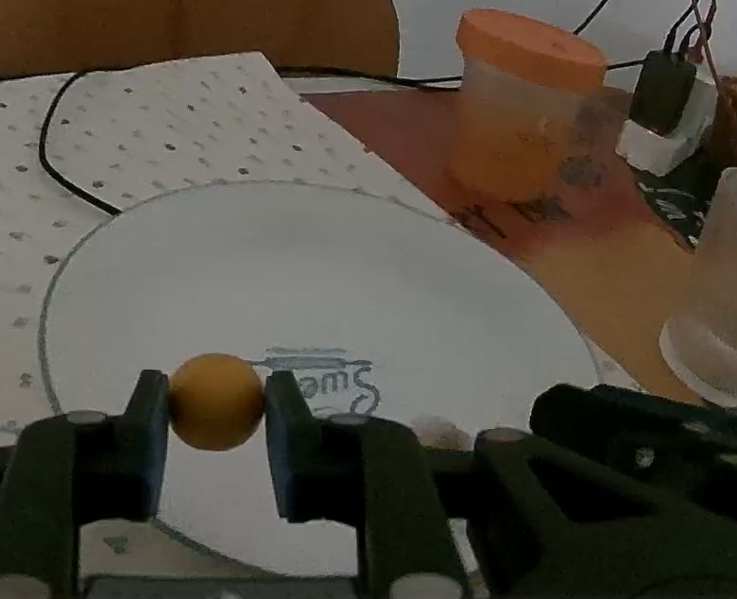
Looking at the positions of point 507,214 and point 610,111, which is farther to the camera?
point 610,111

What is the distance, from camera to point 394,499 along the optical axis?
0.09 meters

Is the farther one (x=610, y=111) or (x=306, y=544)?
(x=610, y=111)

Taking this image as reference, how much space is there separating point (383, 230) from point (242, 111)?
19.2 centimetres

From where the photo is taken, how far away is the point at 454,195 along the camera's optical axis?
444 millimetres

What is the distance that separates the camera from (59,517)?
0.238 ft

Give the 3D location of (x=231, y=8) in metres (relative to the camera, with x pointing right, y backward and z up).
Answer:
(-0.138, -0.688, 0.306)

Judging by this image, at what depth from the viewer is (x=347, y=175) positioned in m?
0.42

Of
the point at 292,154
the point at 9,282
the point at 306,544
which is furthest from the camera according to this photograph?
the point at 292,154

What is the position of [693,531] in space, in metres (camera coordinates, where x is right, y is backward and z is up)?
(0.039, -0.073, -0.027)

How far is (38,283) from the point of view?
0.903 ft

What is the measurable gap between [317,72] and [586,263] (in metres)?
0.30

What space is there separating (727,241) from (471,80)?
196 mm

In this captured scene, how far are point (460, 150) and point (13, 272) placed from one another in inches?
11.48

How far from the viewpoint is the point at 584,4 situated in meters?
0.84

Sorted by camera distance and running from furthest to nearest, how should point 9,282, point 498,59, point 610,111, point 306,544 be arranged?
point 610,111 → point 498,59 → point 9,282 → point 306,544

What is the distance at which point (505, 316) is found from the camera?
0.975ft

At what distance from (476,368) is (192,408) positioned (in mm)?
170

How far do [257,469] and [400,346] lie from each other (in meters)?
0.09

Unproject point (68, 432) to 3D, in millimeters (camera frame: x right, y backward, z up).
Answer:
(-43, -95, -20)

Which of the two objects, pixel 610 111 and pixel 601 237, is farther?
pixel 610 111

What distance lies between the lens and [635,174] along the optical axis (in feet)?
1.84

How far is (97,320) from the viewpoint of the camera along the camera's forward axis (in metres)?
0.23
